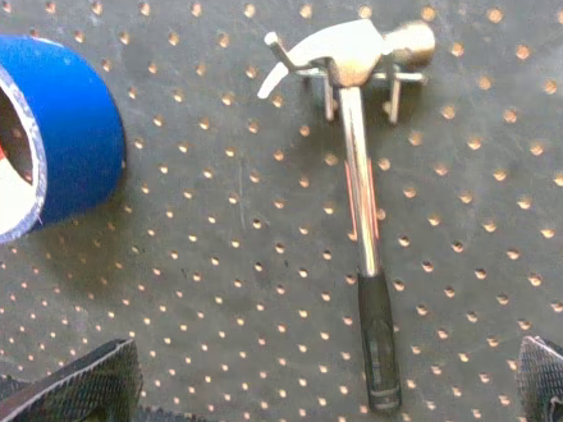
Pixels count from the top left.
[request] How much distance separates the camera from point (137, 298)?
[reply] 285 millimeters
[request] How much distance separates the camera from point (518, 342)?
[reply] 208 millimeters
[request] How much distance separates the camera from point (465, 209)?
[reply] 193 millimeters
